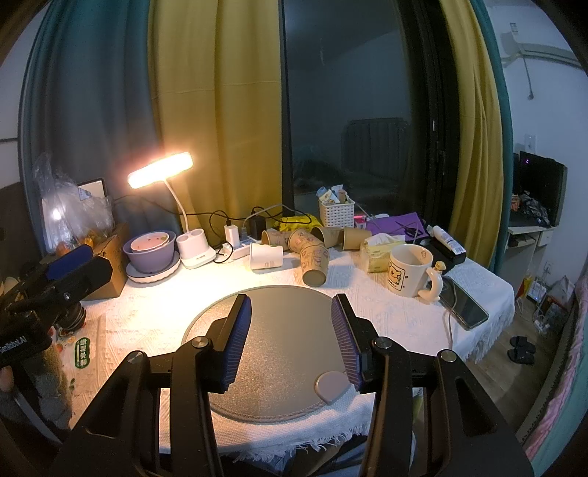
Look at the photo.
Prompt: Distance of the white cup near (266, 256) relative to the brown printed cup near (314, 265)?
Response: 5.3 in

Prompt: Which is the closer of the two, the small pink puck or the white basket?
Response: the small pink puck

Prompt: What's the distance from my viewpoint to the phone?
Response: 13.9 in

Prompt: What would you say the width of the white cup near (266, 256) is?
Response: 3.4 in

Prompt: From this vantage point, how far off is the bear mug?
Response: 16.0 in

